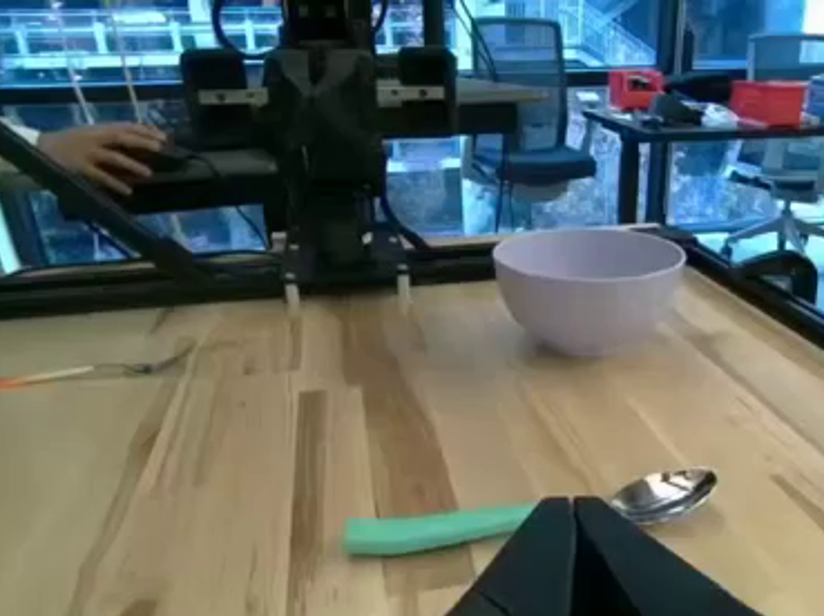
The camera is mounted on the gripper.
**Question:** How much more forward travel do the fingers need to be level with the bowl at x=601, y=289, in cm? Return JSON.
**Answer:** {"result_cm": 42}

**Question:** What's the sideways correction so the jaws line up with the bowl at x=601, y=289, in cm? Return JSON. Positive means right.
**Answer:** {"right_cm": 5}

